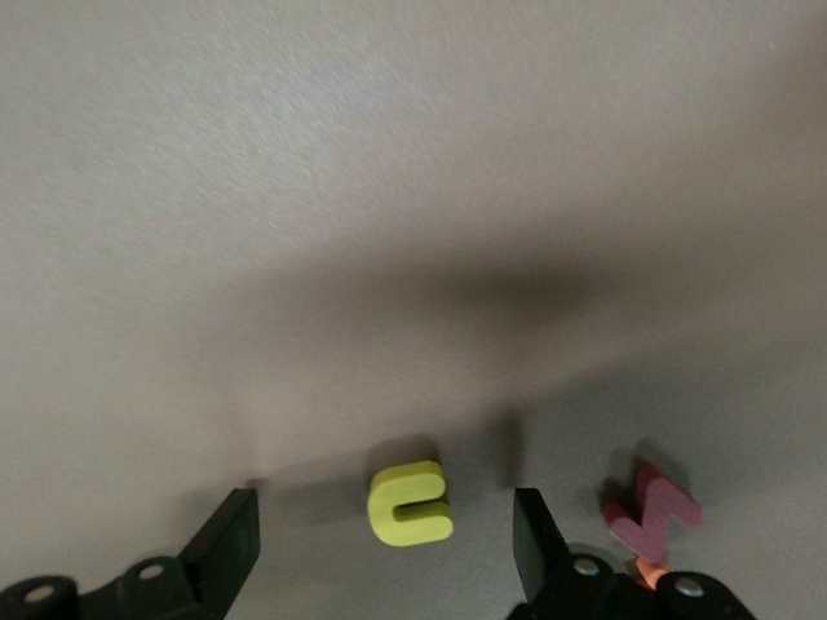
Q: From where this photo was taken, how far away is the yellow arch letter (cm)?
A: 16cm
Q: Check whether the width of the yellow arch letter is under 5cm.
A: yes
